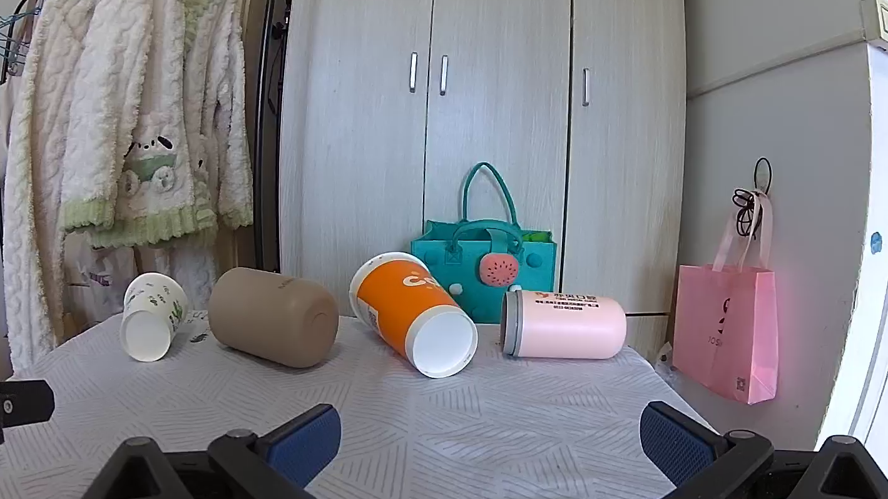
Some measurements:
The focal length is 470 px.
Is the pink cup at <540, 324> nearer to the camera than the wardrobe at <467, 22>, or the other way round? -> pink cup
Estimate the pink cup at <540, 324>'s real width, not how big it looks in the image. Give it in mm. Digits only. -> 59
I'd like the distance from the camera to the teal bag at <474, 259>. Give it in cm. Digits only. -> 93.8
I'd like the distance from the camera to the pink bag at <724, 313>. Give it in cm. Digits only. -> 91.7
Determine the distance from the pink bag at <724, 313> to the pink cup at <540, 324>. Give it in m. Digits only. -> 0.683
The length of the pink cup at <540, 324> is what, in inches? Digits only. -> 4.7
